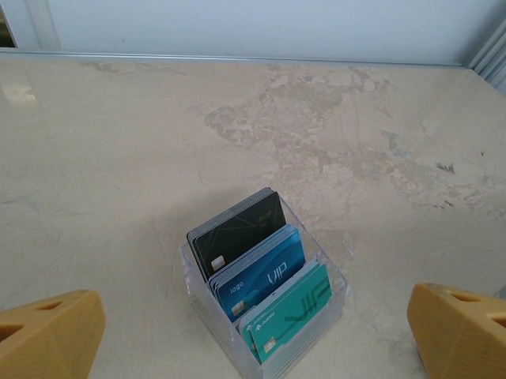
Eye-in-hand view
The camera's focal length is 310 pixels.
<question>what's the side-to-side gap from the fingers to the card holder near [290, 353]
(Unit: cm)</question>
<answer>Maybe 3.0 cm right.</answer>
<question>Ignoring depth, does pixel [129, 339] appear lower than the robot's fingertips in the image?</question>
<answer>Yes.</answer>
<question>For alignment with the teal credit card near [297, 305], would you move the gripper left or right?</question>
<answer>I'm going with right.</answer>
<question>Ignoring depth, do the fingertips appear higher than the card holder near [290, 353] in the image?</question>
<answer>Yes.</answer>
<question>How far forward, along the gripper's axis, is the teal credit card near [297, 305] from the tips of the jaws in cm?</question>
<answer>Around 10.9 cm to go.</answer>
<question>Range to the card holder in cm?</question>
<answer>23.5 cm, roughly.</answer>
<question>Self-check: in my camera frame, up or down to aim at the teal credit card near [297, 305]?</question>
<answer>It has to go down to point at the teal credit card near [297, 305].</answer>
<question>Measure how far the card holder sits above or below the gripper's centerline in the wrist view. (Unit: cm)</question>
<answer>Should be 14.6 cm down.</answer>
